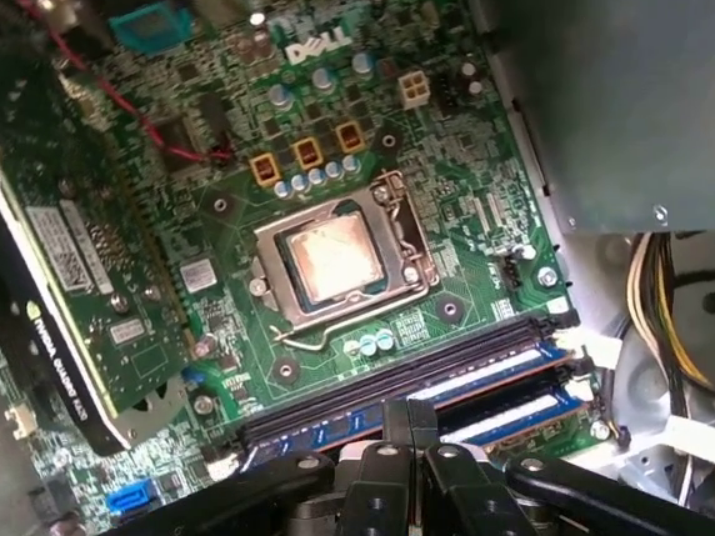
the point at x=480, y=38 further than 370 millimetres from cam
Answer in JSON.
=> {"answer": false}
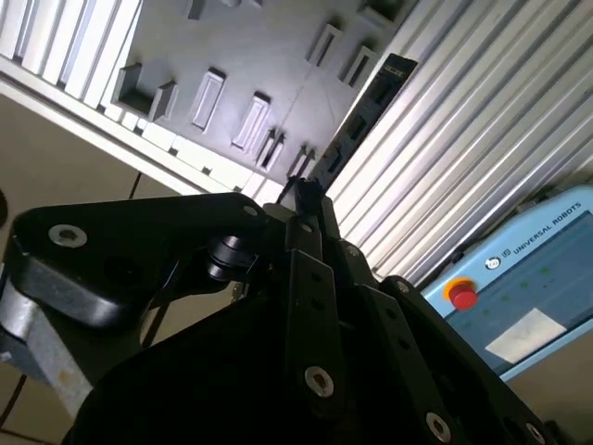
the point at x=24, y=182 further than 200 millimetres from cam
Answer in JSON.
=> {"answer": true}
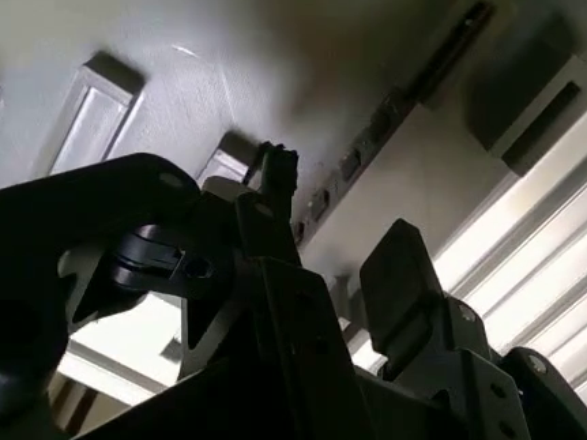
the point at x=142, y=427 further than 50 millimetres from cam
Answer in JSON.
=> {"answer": true}
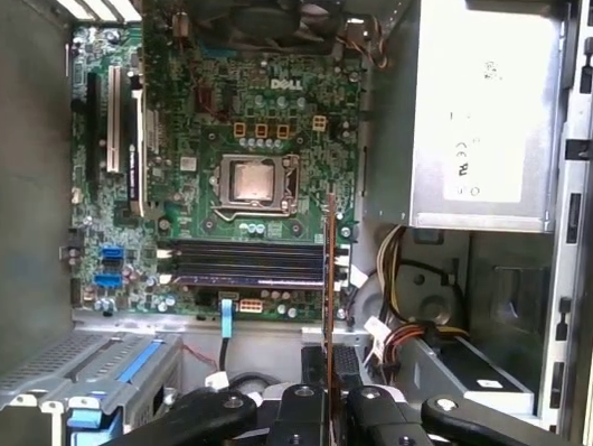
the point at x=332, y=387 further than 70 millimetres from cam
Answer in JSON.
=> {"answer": true}
